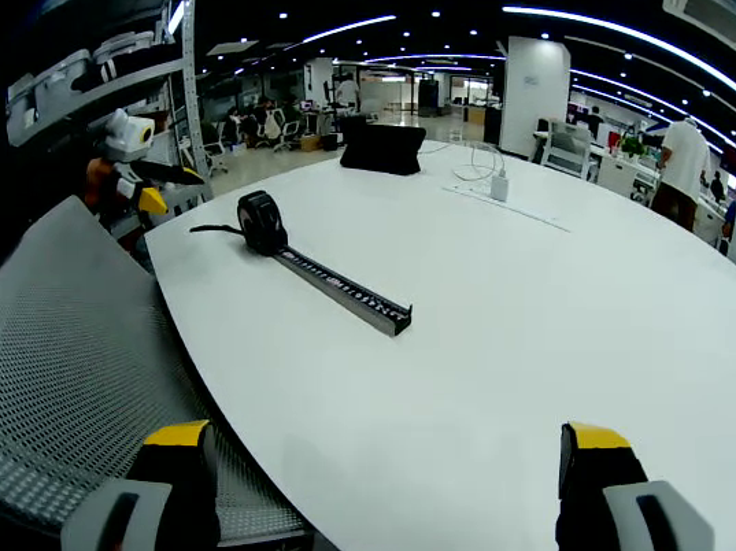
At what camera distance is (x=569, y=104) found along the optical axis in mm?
4064

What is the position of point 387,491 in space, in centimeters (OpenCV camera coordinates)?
(1.1, 14.3, 15.5)

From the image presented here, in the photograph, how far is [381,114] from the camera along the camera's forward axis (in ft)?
17.535

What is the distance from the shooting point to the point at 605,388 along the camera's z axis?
19.4 cm

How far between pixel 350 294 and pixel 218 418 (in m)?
0.184

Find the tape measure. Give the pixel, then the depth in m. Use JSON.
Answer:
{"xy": [261, 219], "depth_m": 0.380}

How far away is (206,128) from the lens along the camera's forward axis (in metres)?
3.687

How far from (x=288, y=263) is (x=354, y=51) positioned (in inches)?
263.19

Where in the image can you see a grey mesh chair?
(67, 368)

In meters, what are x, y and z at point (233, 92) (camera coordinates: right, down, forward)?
(-2.924, -3.987, 4.911)

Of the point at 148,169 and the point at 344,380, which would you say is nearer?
the point at 344,380

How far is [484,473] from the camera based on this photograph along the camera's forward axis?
157 millimetres

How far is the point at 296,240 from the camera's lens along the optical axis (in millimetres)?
441

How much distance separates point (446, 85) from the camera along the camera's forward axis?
5.288m

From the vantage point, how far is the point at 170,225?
1.847 ft

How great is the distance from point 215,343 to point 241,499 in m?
0.174

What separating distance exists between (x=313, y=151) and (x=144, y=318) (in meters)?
4.882

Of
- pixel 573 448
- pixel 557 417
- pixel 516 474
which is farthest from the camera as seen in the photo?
pixel 557 417
